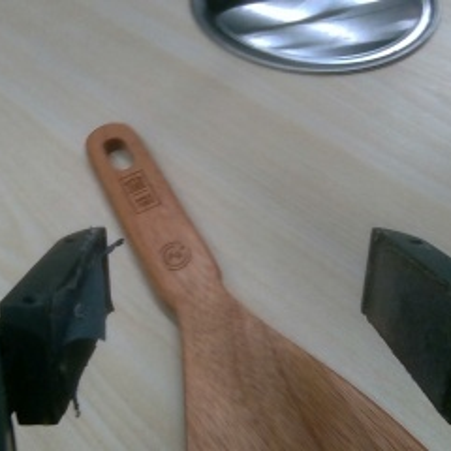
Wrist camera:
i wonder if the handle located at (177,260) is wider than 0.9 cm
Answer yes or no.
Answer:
yes
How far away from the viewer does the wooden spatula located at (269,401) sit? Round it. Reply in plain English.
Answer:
The wooden spatula located at (269,401) appears at a camera distance of 12 cm.
